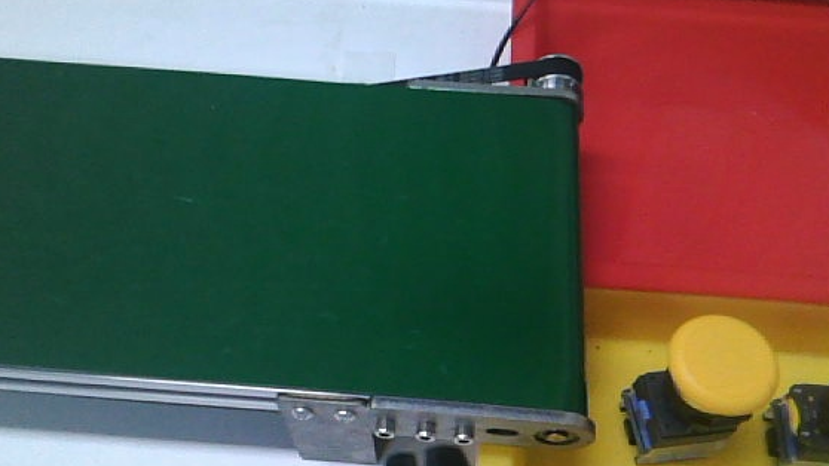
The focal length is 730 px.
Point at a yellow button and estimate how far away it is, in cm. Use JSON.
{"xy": [722, 362], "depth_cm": 25.9}
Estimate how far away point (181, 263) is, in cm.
28.5
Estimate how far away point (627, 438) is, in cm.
32.4
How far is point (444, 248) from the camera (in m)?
0.291
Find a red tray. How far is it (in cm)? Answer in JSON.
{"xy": [742, 126], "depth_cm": 41.1}
